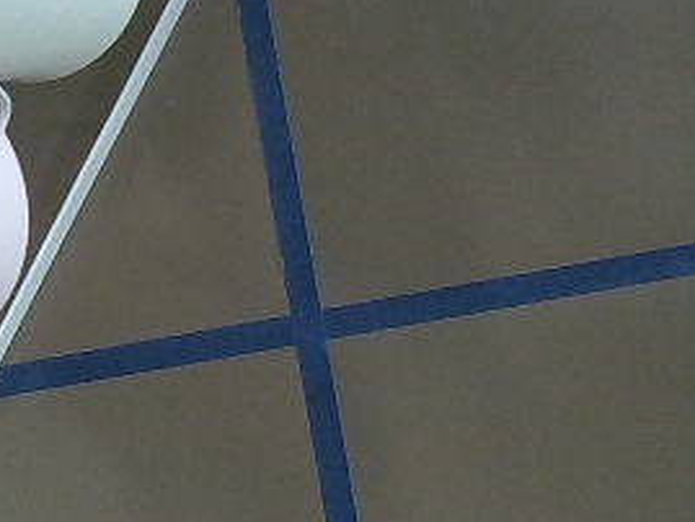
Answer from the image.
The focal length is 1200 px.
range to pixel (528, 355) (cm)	38.5
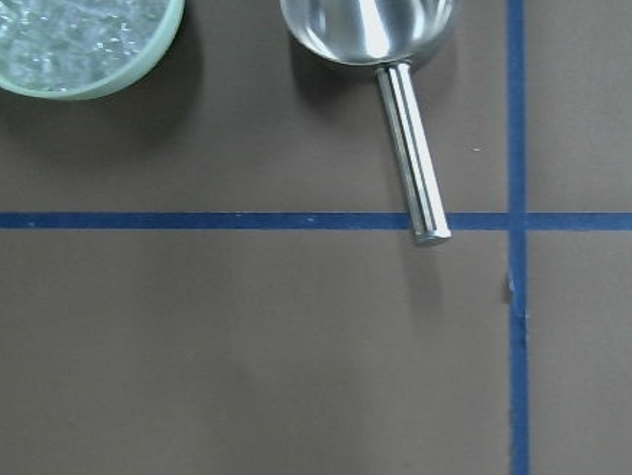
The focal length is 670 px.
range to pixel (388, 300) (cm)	38.1
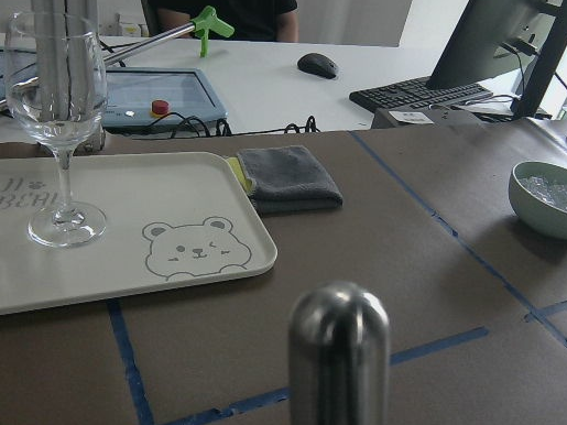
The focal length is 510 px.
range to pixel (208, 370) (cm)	39.7
